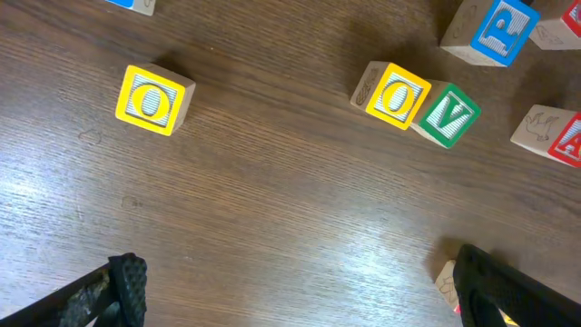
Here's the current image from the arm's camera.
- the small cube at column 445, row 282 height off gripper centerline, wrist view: Down 0.13 m
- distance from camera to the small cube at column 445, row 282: 0.25 m
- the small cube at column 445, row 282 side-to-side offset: Right 0.13 m
